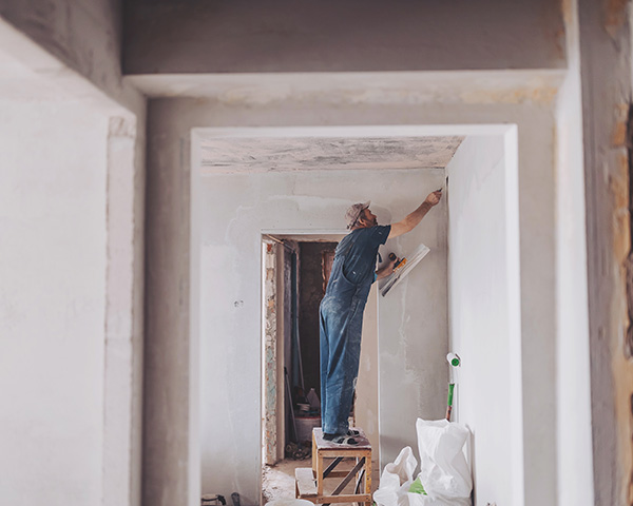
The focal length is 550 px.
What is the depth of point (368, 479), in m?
3.779
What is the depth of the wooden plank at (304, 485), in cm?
394.7
